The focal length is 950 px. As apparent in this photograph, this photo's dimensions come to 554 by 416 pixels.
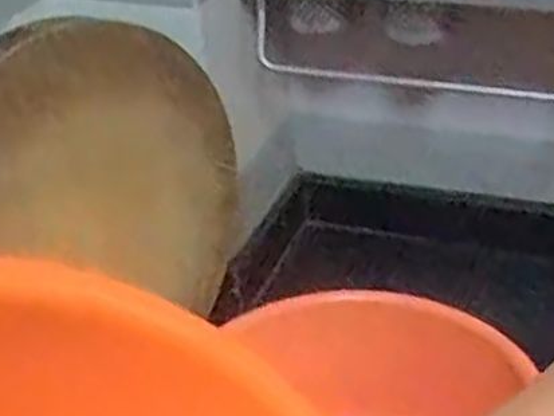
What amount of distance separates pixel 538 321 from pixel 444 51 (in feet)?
1.275

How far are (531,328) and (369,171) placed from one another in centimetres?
27.2

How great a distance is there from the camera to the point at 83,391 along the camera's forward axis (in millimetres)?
445

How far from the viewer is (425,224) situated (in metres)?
1.100

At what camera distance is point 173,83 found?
827 mm

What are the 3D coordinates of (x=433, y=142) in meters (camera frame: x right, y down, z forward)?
(0.180, -0.075, 1.091)

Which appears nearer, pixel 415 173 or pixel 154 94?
pixel 154 94

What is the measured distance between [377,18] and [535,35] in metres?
0.149

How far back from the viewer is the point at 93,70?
0.743 metres

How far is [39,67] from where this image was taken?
697 mm

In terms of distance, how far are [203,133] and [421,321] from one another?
0.891 ft

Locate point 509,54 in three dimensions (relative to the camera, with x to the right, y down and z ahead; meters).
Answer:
(0.219, -0.145, 0.895)

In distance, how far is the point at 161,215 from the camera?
86.7cm

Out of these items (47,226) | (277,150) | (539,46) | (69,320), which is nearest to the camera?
(69,320)

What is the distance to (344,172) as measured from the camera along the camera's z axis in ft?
3.794

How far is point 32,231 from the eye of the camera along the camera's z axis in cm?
73.6

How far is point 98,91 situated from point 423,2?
313 millimetres

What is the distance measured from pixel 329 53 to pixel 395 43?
0.228ft

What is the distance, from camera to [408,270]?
113.8 cm

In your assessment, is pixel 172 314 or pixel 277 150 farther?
pixel 277 150

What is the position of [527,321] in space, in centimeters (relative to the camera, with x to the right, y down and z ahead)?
(30.2, 13.7, 113.7)

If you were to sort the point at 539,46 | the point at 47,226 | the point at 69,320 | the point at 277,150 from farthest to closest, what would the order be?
the point at 277,150, the point at 539,46, the point at 47,226, the point at 69,320

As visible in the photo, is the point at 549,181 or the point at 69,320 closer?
the point at 69,320
